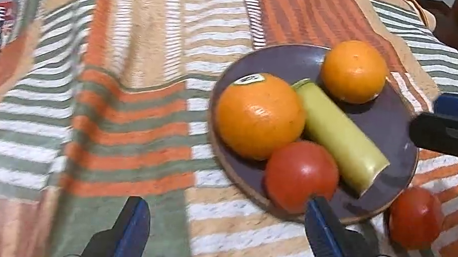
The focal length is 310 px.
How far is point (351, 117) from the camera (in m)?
0.283
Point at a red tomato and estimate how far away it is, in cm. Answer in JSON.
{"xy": [302, 170], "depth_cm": 19.3}
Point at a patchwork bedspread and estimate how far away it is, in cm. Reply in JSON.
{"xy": [58, 104], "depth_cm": 27.4}
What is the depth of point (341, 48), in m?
0.273
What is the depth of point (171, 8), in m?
0.368
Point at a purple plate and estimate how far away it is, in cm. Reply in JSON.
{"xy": [383, 119], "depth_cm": 27.7}
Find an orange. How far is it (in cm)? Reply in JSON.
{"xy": [260, 115], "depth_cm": 21.4}
